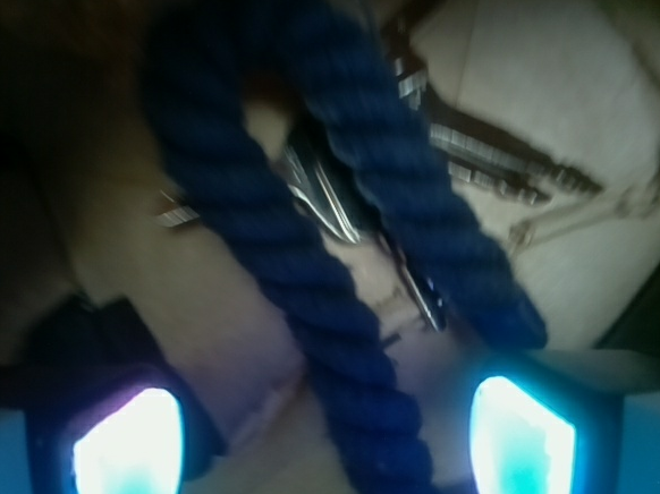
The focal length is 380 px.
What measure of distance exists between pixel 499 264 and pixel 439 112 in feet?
0.12

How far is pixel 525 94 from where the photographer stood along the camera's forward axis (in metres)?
0.09

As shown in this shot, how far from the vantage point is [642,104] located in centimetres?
8.5

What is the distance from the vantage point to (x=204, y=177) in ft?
0.22

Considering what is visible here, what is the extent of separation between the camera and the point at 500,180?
0.09m

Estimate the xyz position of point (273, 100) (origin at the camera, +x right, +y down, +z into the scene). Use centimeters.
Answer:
(-1.2, -3.3, 8.3)

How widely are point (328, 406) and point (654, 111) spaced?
10.1 cm

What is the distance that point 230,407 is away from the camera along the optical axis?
8.4 cm

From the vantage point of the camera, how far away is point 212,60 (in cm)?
6.7

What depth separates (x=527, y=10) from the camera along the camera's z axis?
0.09 m

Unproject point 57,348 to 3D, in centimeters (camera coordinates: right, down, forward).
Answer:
(-6.7, 2.5, 8.4)

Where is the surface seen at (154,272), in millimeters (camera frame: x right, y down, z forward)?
(-41, 6, 85)

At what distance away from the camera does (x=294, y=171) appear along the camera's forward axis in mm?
83

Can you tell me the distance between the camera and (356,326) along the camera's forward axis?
0.07 metres

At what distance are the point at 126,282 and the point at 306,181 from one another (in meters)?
0.05

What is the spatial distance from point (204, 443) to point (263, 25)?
9.1 cm

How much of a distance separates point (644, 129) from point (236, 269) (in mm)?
101

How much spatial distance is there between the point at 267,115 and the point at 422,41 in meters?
0.04
